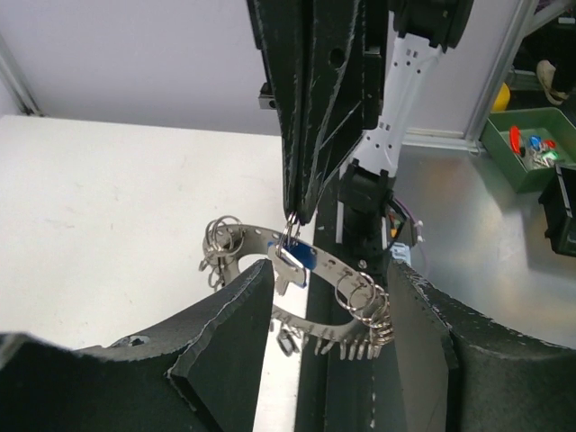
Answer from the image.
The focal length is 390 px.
TCP lateral offset to the key seen at [288, 261]: left: 2.3 centimeters
the key seen at [288, 261] forward offset from the gripper tips along the gripper's axis: 2.7 centimeters
